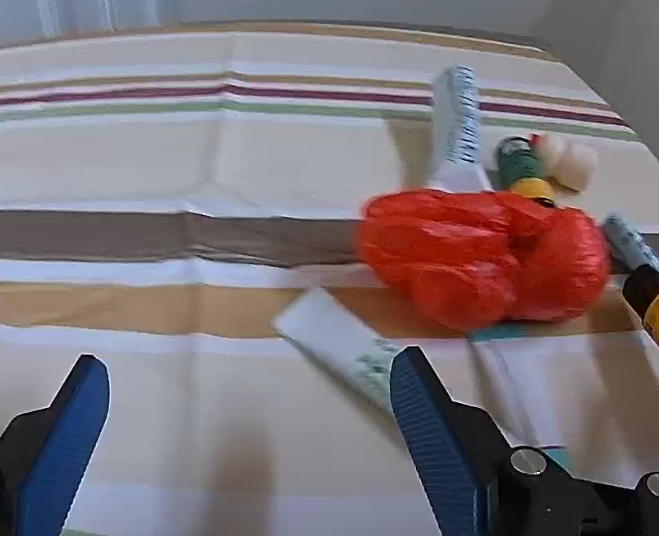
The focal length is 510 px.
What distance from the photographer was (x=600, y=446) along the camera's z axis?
0.511ft

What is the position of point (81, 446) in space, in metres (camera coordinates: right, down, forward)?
(-0.050, 0.038, 0.091)

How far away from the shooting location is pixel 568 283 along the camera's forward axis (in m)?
0.170

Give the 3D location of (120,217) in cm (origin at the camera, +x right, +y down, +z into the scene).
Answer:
(-9.3, -2.2, 20.9)

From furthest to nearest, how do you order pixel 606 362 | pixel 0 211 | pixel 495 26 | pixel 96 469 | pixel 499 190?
1. pixel 495 26
2. pixel 499 190
3. pixel 0 211
4. pixel 606 362
5. pixel 96 469

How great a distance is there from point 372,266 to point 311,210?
5.8 cm

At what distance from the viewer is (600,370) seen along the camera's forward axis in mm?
178

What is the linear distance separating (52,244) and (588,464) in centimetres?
23.0

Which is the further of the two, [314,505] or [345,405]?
[345,405]

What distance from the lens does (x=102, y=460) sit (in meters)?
0.136

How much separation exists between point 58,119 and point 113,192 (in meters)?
0.090

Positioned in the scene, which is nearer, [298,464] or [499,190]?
[298,464]

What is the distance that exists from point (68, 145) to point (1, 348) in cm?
13.5

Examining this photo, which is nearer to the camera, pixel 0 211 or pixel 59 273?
pixel 59 273

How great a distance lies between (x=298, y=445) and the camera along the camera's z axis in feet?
0.492

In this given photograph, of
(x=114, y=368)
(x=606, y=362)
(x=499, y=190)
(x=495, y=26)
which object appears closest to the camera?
(x=114, y=368)

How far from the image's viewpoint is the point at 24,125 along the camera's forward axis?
0.838 feet

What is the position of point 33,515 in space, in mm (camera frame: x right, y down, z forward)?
(-46, 42, 65)

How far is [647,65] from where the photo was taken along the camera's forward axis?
0.638 metres

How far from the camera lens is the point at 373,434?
15.5 cm

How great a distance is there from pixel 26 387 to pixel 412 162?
20.8 centimetres

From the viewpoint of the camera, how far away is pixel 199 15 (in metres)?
0.616

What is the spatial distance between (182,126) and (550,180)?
8.17 inches
